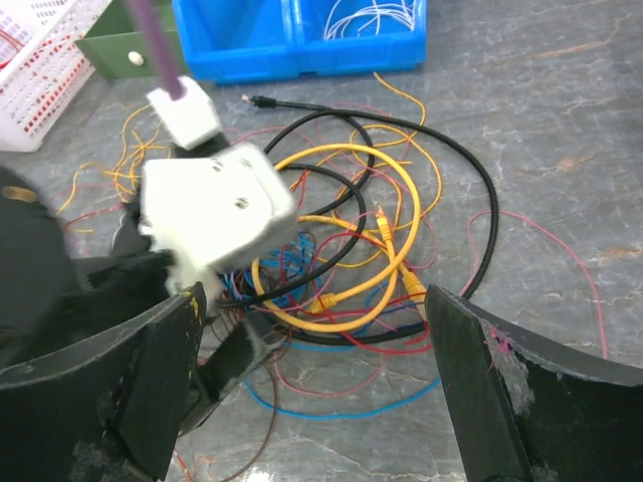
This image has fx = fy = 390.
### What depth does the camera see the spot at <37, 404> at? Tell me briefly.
Depth: 62 mm.

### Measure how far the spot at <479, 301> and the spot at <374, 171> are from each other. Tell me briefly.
Approximately 174 mm.

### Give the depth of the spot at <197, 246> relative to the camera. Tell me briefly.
Looks like 144 mm.

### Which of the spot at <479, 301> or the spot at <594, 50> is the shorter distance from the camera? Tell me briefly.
The spot at <479, 301>, it seems.

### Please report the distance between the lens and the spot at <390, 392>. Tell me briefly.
309 mm from the camera.

